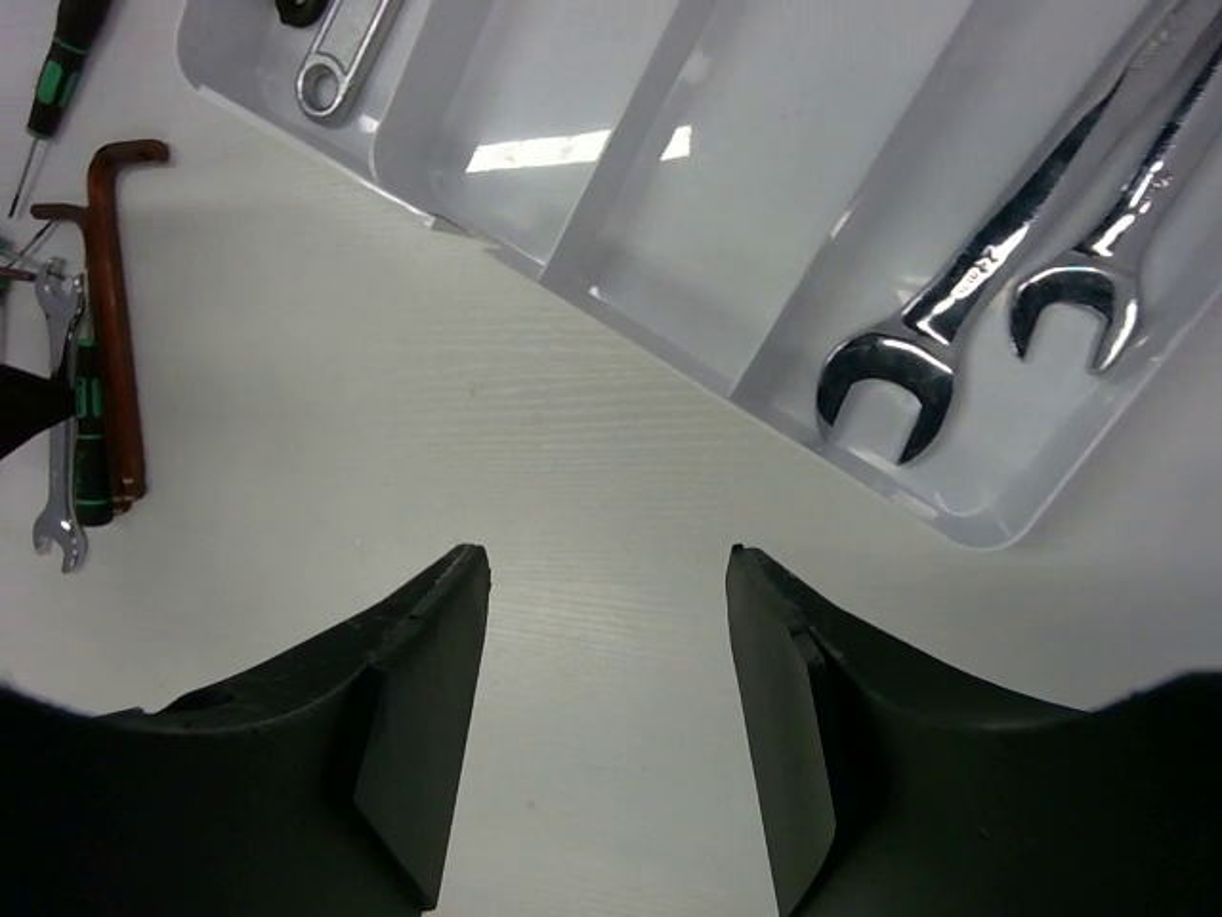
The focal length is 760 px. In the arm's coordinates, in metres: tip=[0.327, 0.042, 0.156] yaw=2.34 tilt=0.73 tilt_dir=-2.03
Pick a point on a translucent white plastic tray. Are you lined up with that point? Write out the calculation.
Translucent white plastic tray: pixel (736, 180)
Going straight down, the gripper lands at: (728, 443)
Gap right in the picture ≈ 0.002 m
Gap up in the picture ≈ 0.097 m
Picture right, in the arm's axes = (cos(yaw), sin(yaw)) = (cos(2.34), sin(2.34)) = (-0.696, 0.718)
Picture up, in the arm's axes = (-sin(yaw), cos(yaw)) = (-0.718, -0.696)
Move = gap right × picture right + gap up × picture up = 0.002 × (-0.696, 0.718) + 0.097 × (-0.718, -0.696) = (-0.071, -0.066) m
Goal = tip + move = (0.327, 0.042) + (-0.071, -0.066) = (0.256, -0.024) m
Length of the move = √((-0.071)² + (-0.066)²) = 0.097 m
Lined up (within 0.02 m)? 0.097 ≥ 0.02, so no
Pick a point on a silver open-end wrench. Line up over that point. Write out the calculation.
Silver open-end wrench: pixel (62, 304)
Going straight down, the gripper lands at: (728, 443)
Gap right in the picture ≈ -0.343 m
Gap up in the picture ≈ 0.061 m
Picture right, in the arm's axes = (cos(yaw), sin(yaw)) = (cos(2.34), sin(2.34)) = (-0.696, 0.718)
Picture up, in the arm's axes = (-sin(yaw), cos(yaw)) = (-0.718, -0.696)
Move = gap right × picture right + gap up × picture up = -0.343 × (-0.696, 0.718) + 0.061 × (-0.718, -0.696) = (0.195, -0.289) m
Goal = tip + move = (0.327, 0.042) + (0.195, -0.289) = (0.522, -0.247) m
Length of the move = √(0.195² + (-0.289)²) = 0.349 m
Lined up before the move (within 0.02 m)? 0.349 ≥ 0.02, so no
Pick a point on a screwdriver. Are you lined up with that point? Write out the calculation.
Screwdriver: pixel (69, 56)
Going straight down, the gripper lands at: (728, 443)
Gap right in the picture ≈ -0.305 m
Gap up in the picture ≈ 0.173 m
Picture right, in the arm's axes = (cos(yaw), sin(yaw)) = (cos(2.34), sin(2.34)) = (-0.696, 0.718)
Picture up, in the arm's axes = (-sin(yaw), cos(yaw)) = (-0.718, -0.696)
Move = gap right × picture right + gap up × picture up = -0.305 × (-0.696, 0.718) + 0.173 × (-0.718, -0.696) = (0.088, -0.339) m
Goal = tip + move = (0.327, 0.042) + (0.088, -0.339) = (0.415, -0.297) m
Length of the move = √(0.088² + (-0.339)²) = 0.350 m
Lined up (within 0.02 m)? 0.350 ≥ 0.02, so no
